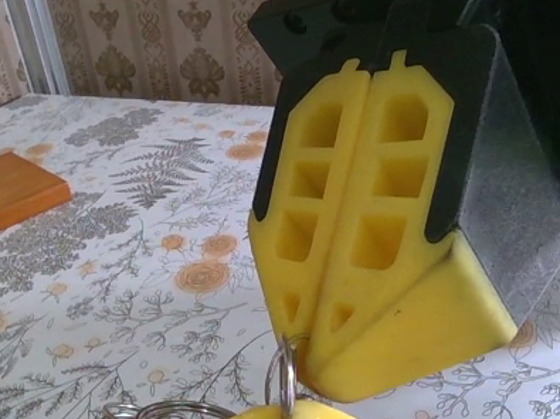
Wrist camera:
distance camera the surface at (465, 10)
Answer:
10.0 centimeters
Measure how far the surface at (160, 12) and the surface at (104, 378) are from each other.
Answer:
56.6 centimeters
Depth of the surface at (443, 152) from the viewer?
Answer:
9.2 centimeters
Work out how far the surface at (194, 275) is from the camera's viewpoint.
Answer:
40.0 centimeters
Tell me if the surface at (160, 12) is beyond 120 centimeters from the camera. Answer yes or no.
Answer:
No
How much further away from here is the surface at (220, 125) than the surface at (104, 378)?
Answer:
33.9 centimeters
Depth reading at the surface at (91, 109)?
Answer:
73.4 centimeters
